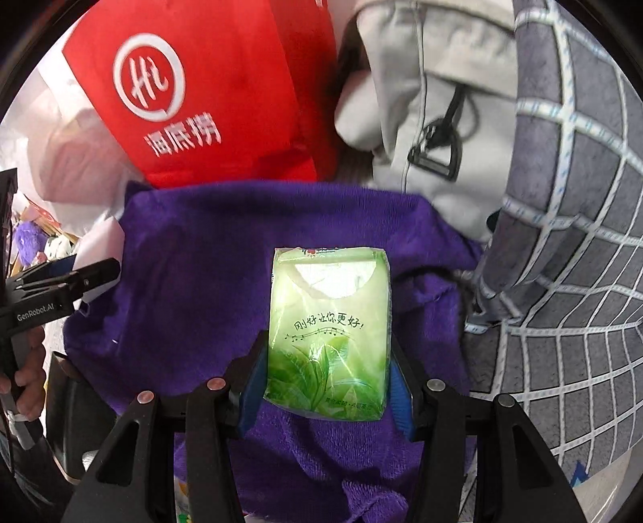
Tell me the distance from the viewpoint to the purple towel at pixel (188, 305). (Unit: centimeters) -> 18.3 centimeters
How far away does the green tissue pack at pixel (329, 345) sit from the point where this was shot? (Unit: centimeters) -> 9.8 centimeters
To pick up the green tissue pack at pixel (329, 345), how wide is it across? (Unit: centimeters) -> 5.2 centimeters
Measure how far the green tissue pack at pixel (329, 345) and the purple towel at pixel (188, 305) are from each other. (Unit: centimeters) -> 14.3 centimeters
